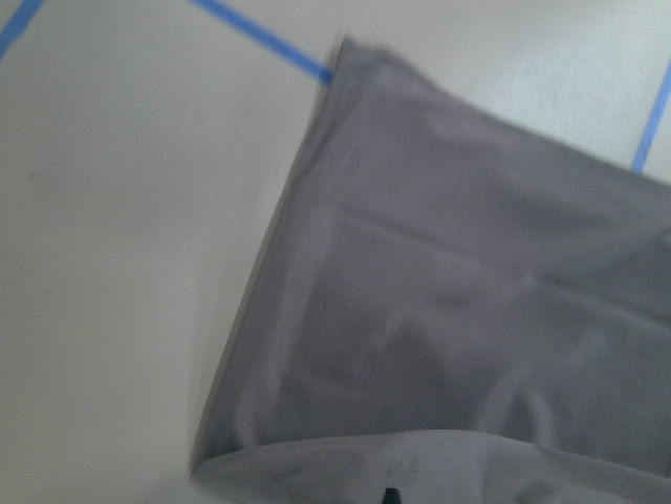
Q: Need depth of pixel (403,116) from the camera. Use centimetres. Return JSON.
A: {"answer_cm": 32.5}
Q: Tell me the distance from the viewpoint to pixel (309,217). Use centimetres. Return JSON.
A: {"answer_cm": 30.8}
Q: distance from camera to pixel (578,142), in centimetres? Return JSON.
A: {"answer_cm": 35.7}
